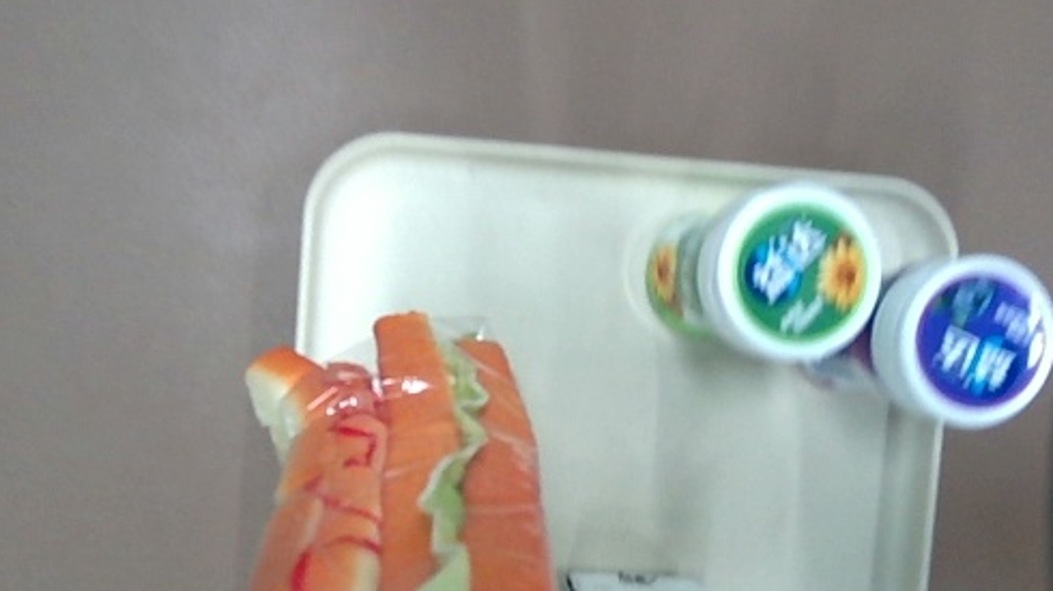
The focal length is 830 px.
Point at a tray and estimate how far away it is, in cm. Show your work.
Location: (699, 460)
Opposite edges: (342, 151), (931, 526)
Size in the image = sqrt((931 - 342)^2 + (526 - 151)^2) = 698 px
True size: about 28.6 cm
Distance = focal length * true size / size in the image = 830 * 28.6 / 698 = 34.0 cm
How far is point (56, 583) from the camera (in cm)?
32.0
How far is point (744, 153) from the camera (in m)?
0.339
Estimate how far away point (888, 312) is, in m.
0.266
